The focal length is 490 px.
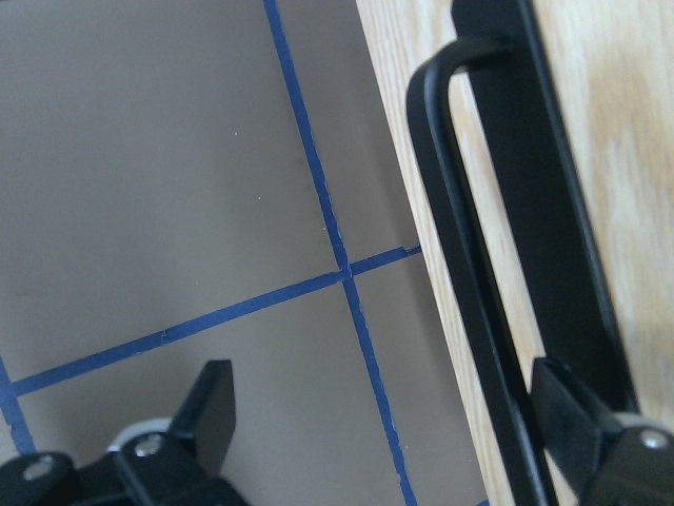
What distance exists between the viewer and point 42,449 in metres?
0.319

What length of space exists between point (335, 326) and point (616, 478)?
1.013 feet

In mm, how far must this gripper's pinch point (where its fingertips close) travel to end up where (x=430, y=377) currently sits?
273

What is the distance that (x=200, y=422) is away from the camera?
111 millimetres

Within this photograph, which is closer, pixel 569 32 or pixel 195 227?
pixel 569 32

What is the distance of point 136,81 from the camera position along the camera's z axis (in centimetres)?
33.4

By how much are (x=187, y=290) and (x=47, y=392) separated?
0.355 feet

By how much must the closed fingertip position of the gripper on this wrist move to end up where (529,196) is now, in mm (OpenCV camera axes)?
(51, -57, 9)

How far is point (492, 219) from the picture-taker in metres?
0.193

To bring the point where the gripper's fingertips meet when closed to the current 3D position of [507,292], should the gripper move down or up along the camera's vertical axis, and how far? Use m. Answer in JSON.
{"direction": "up", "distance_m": 0.022}

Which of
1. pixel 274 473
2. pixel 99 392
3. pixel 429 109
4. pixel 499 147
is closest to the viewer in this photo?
pixel 429 109

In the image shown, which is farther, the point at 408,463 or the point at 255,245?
the point at 408,463

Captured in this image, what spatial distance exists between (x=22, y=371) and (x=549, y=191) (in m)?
0.328

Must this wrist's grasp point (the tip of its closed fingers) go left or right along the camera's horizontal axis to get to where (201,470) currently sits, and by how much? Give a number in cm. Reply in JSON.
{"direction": "left", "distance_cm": 3.7}

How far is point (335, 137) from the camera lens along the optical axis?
1.257ft

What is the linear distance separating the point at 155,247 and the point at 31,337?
0.095m

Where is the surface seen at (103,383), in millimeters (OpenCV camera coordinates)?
(-163, 89, 331)

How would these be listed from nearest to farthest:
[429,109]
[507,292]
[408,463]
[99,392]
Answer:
1. [429,109]
2. [507,292]
3. [99,392]
4. [408,463]

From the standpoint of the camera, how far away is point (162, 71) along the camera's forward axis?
1.115 ft

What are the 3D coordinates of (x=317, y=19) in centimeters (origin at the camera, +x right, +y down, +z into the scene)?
(-2.2, -17.7, 37.7)

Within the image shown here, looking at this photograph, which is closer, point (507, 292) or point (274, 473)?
point (507, 292)

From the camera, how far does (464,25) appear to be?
0.174 m

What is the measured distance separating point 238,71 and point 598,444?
33.2 cm

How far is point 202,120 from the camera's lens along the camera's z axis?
34.9cm

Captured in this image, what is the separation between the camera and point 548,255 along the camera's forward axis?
0.167m

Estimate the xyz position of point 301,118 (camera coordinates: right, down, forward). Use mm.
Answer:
(-33, -101, 374)
